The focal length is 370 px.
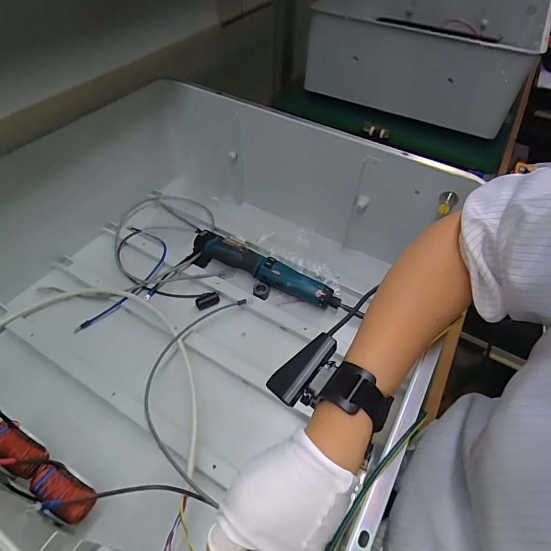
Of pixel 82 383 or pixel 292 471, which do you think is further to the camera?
pixel 82 383

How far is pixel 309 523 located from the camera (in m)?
0.24

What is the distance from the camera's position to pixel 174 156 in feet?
2.86

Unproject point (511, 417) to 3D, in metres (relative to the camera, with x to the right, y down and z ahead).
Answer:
(0.147, 0.088, 0.230)

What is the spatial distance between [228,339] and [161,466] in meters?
0.20

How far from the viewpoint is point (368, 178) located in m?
0.64

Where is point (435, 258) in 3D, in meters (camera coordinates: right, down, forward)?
(0.141, -0.015, 0.327)

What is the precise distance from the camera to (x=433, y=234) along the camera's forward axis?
34.8 cm

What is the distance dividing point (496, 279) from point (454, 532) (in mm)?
189

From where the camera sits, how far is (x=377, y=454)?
13.10 inches

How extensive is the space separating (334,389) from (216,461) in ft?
0.88

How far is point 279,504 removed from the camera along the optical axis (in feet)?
0.81

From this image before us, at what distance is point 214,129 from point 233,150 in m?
0.06

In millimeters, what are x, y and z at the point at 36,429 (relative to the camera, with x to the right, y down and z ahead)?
(-312, 201, 484)

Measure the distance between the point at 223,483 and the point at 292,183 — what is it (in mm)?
534

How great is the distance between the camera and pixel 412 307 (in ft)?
1.05

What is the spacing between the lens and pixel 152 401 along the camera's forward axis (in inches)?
20.54

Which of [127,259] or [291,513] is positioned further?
[127,259]

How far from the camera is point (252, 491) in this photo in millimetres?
259

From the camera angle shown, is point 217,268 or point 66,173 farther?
point 66,173

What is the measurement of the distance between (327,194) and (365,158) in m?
0.12

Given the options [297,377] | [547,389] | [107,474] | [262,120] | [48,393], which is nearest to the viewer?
[547,389]

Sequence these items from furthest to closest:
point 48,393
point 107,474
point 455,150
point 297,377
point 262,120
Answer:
point 455,150
point 262,120
point 48,393
point 107,474
point 297,377
